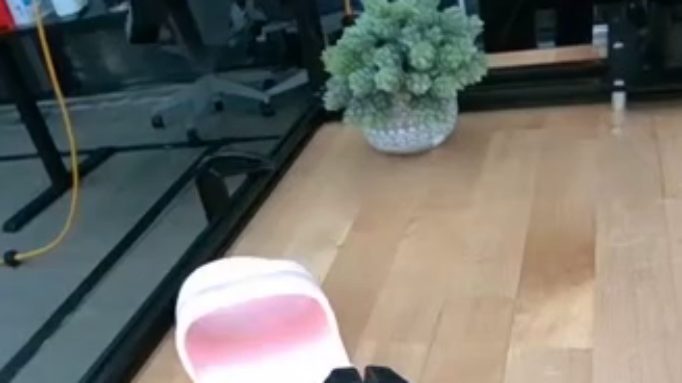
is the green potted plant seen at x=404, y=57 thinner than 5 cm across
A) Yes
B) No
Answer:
B
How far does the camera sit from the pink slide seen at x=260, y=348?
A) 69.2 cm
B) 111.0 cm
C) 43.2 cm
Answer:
C
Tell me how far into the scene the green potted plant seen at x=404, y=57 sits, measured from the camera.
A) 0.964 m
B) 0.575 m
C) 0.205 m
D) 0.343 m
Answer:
B
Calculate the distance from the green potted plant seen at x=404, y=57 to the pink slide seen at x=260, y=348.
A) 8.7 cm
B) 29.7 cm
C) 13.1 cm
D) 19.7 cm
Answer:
B
